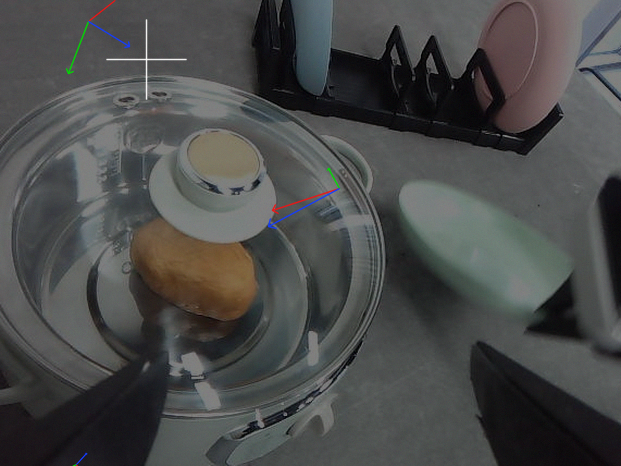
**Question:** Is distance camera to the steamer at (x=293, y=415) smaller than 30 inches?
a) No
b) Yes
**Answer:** b

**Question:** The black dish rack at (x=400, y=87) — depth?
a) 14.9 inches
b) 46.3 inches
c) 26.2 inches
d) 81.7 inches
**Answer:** c

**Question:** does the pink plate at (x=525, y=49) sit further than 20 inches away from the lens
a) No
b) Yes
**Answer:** b

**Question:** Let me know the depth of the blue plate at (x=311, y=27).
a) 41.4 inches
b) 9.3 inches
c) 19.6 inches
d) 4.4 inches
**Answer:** c

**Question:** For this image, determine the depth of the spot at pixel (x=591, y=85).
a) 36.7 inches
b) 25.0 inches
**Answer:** a

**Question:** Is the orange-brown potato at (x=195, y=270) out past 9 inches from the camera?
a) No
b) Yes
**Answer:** b

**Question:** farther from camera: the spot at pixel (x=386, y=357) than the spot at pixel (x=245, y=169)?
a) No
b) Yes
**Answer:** b

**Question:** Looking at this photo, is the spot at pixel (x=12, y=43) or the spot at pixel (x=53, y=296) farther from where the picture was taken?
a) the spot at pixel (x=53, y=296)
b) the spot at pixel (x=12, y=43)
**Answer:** b

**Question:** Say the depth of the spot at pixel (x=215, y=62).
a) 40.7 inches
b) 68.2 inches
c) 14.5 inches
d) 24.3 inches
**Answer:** d

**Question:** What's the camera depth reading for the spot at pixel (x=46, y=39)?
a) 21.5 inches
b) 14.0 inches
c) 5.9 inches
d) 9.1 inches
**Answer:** a

